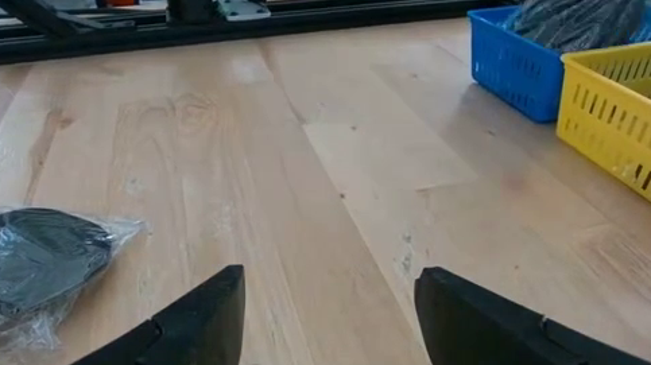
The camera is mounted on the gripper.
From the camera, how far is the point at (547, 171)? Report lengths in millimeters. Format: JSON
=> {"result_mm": 296}
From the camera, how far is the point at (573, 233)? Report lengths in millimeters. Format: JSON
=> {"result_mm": 246}
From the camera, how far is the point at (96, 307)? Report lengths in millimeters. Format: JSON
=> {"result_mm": 192}
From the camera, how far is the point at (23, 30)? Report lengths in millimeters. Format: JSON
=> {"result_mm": 468}
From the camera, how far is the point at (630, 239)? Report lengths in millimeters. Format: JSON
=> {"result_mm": 245}
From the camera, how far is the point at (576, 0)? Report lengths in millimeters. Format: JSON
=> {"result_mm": 358}
